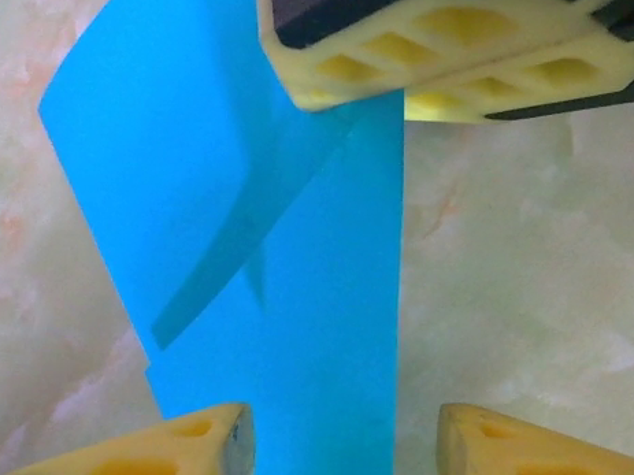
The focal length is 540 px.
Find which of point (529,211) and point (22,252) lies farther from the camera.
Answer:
Point (22,252)
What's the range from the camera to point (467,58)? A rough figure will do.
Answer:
68 mm
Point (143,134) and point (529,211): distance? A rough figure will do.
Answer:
104 mm
